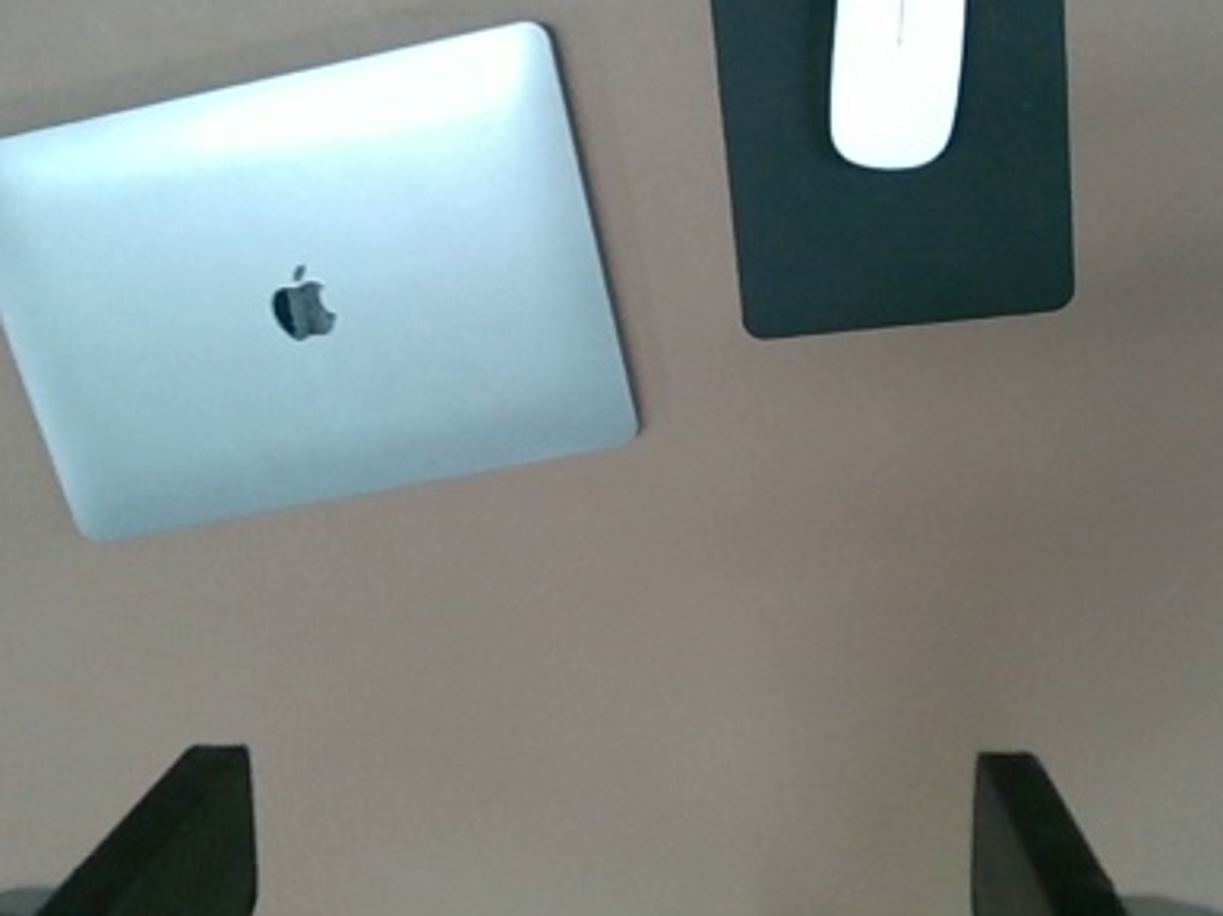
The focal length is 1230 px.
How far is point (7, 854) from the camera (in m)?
0.713
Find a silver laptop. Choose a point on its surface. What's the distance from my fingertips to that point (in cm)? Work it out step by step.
Where the fingertips would meet: pixel (612, 814), depth ≈ 16.4 cm
Silver laptop: pixel (304, 289), depth ≈ 60.7 cm
Ahead = object depth − fingertip depth = 60.7 − 16.4 = 44.3 cm
Right of the fingertips ≈ -18.1 cm
Down from the fingertips ≈ -9.3 cm
Straight-line distance = √(ahead² + right² + down²) = √(44.3² + (-18.1)² + (-9.3)²) = 48.8 cm
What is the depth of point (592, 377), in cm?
61.7
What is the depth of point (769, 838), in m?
0.697
